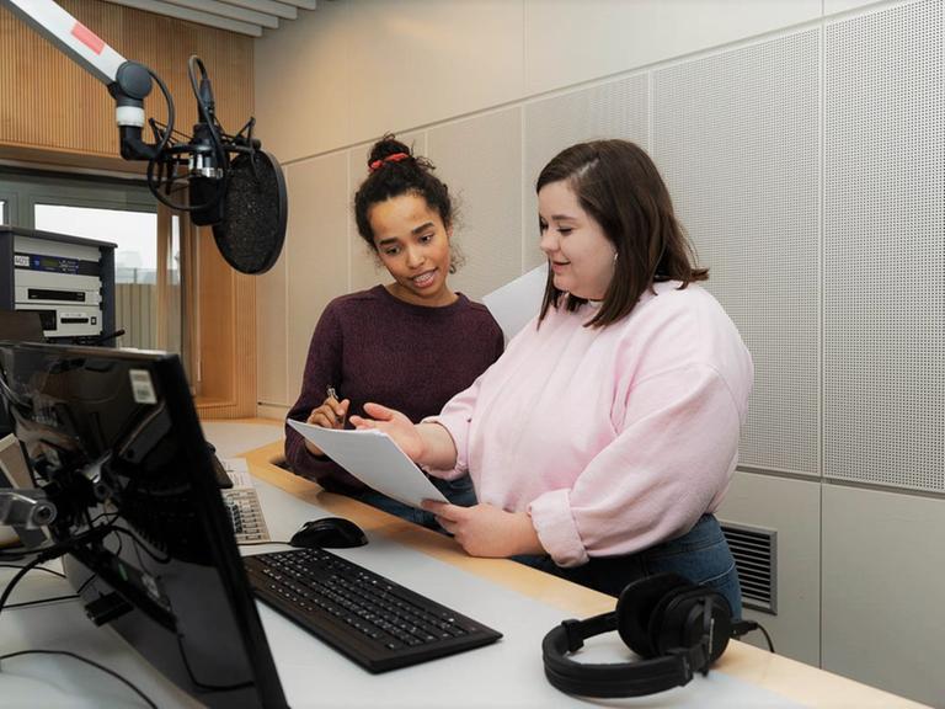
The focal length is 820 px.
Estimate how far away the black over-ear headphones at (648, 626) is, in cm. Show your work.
Edge pixels: (556, 688), (724, 598)
True span parallel to the image plane: about 20.8 cm
Span in the image = sqrt((724 - 556)^2 + (688 - 598)^2) = 191 px
Distance from the camera = focal length * true span / span in the image = 820 * 20.8 / 191 = 89.3 cm
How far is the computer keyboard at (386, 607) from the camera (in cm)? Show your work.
Edge pixels: (246, 555), (456, 654)
True span parallel to the image plane: about 29.7 cm
Span in the image = sqrt((456 - 246)^2 + (654 - 555)^2) = 232 px
Distance from the camera = focal length * true span / span in the image = 820 * 29.7 / 232 = 105.0 cm
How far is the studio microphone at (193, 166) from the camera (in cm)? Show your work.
Edge pixels: (122, 64), (283, 248)
True span parallel to the image plane: about 41.7 cm
Span in the image = sqrt((283 - 122)^2 + (248 - 64)^2) = 244 px
Distance from the camera = focal length * true span / span in the image = 820 * 41.7 / 244 = 140.1 cm
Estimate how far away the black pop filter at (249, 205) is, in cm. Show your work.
Edge pixels: (272, 155), (237, 272)
True span parallel to the image plane: about 20.9 cm
Span in the image = sqrt((272 - 237)^2 + (272 - 155)^2) = 122 px
Distance from the camera = focal length * true span / span in the image = 820 * 20.9 / 122 = 140.5 cm
